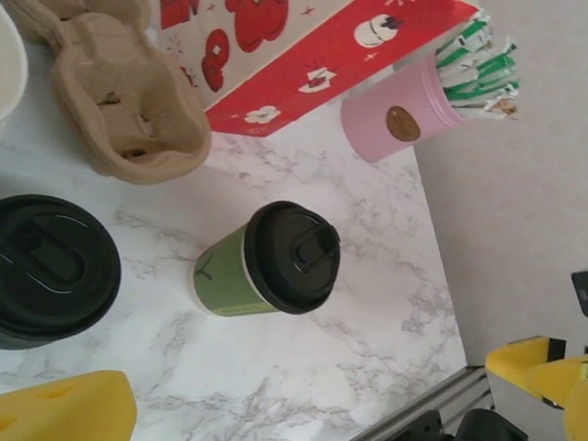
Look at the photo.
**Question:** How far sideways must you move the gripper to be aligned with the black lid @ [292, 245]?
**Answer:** Roughly 4.4cm to the left.

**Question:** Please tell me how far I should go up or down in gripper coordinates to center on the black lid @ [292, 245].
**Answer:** Go 7.3cm down.

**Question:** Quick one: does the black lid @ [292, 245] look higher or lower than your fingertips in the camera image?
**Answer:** In the camera image, the black lid @ [292, 245] appears higher than the fingertips.

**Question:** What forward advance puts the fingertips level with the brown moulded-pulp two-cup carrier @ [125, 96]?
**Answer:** 30.7cm or so.

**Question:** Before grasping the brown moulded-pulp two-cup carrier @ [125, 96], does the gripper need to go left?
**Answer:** yes

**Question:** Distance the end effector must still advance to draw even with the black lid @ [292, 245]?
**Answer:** About 21.4cm along the axis.

